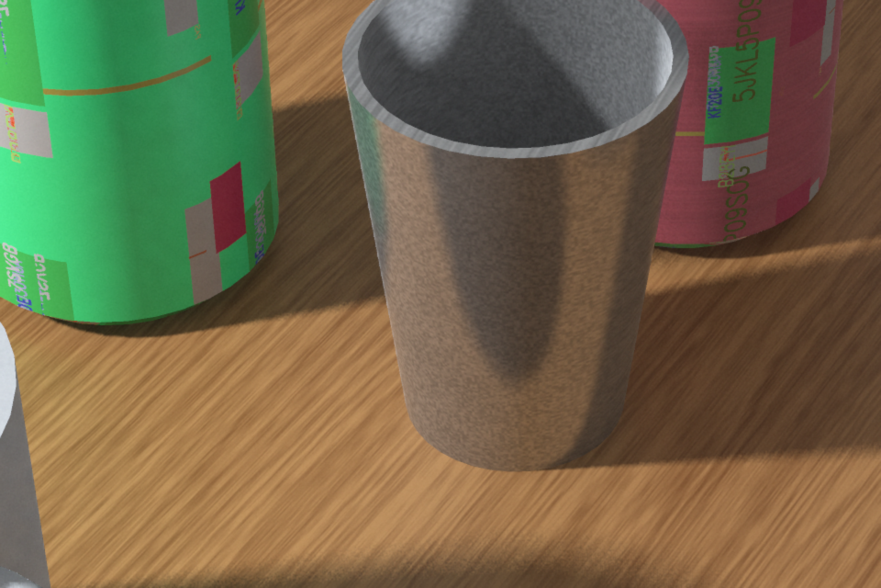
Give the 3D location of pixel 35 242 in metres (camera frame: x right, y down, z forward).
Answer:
(-0.085, -0.011, 0.565)

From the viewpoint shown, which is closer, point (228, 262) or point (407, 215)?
point (407, 215)

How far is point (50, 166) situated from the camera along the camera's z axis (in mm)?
550

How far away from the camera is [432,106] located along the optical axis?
0.543 m

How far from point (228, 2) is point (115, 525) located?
0.108 m

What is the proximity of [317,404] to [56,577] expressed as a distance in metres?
0.070

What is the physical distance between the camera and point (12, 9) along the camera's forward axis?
527 mm

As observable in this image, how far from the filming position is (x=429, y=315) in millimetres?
522

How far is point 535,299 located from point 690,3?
8.1 cm

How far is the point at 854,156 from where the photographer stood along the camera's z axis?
626 mm

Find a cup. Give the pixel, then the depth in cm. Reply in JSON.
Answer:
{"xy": [515, 227], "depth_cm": 49.6}

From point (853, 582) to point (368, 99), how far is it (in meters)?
0.133

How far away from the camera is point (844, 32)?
665 millimetres

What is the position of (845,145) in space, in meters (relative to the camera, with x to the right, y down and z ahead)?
(0.095, -0.035, 0.630)

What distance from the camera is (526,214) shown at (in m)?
0.494

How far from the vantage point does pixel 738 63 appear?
1.848 feet

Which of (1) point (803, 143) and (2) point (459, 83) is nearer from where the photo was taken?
(2) point (459, 83)

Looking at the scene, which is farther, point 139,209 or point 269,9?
point 269,9
